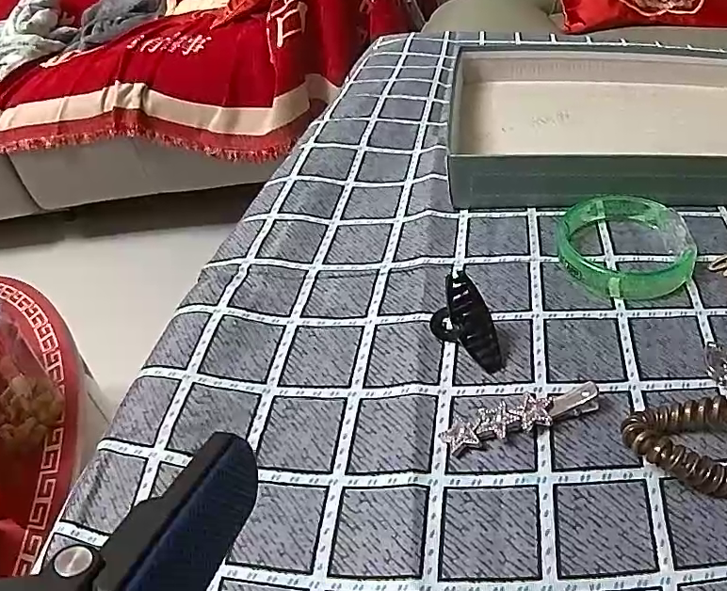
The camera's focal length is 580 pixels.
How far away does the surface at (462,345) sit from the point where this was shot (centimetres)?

25.7

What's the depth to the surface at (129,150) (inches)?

47.3

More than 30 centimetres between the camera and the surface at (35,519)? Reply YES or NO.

YES

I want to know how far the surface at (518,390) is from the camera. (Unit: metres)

0.231

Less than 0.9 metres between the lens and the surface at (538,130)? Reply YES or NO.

YES

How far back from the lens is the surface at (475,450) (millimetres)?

214

